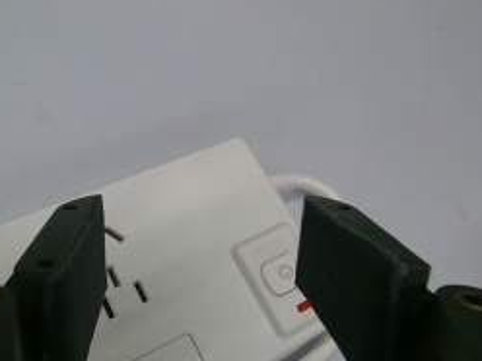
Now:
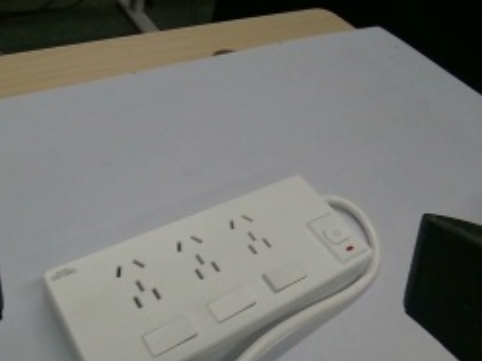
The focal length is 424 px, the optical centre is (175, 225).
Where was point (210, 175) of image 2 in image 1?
[88, 121]
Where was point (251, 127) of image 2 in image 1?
[186, 27]
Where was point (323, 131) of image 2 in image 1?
[312, 42]
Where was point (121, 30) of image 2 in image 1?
out of view
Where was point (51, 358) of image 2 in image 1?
out of view
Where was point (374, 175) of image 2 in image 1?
[382, 132]
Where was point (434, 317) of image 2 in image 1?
on the gripper
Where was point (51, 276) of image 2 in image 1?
out of view
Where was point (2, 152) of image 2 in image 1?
out of view
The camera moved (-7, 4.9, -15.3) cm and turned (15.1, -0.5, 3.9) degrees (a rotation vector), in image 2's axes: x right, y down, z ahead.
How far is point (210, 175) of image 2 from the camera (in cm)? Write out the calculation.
Match in image 1: (88, 121)
Lens distortion: small
With the camera's turn undone = (88, 121) rotated by (-15.1, 0.5, -3.9) degrees = (91, 241)
Disparity in x = 91 - 210 = -119 px
Pixels from centre = 91 - 175 = -84 px
Depth = (focal length · move right - pixels from centre · move ahead) / disparity = (424 · (-7) - (-84) · (-15.3)) / (-119) = (-2968 - 1285.2) / (-119) = -4253.2 / (-119) = 35.7 cm
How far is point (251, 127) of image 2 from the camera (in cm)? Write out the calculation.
Match in image 1: (186, 27)
Lens distortion: small
With the camera's turn undone = (186, 27) rotated by (-15.1, 0.5, -3.9) degrees = (180, 150)
Disparity in x = 180 - 251 = -71 px
Pixels from centre = 180 - 175 = 5 px
Depth = (focal length · move right - pixels from centre · move ahead) / disparity = (424 · (-7) - 5 · (-15.3)) / (-71) = (-2968 - (-76.5)) / (-71) = -2891.5 / (-71) = 40.7 cm
